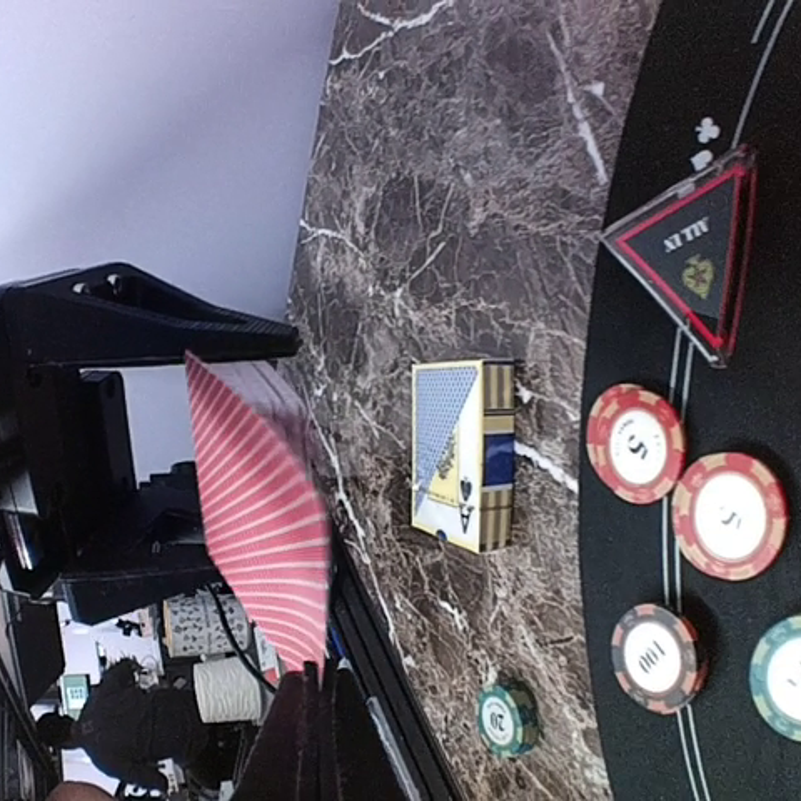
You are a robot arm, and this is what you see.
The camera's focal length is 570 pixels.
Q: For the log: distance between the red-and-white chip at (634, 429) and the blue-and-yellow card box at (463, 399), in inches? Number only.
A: 3.8
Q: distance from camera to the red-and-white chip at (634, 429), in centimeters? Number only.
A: 17.9
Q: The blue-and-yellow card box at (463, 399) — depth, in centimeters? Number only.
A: 26.5
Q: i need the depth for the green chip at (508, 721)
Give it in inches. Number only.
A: 9.3
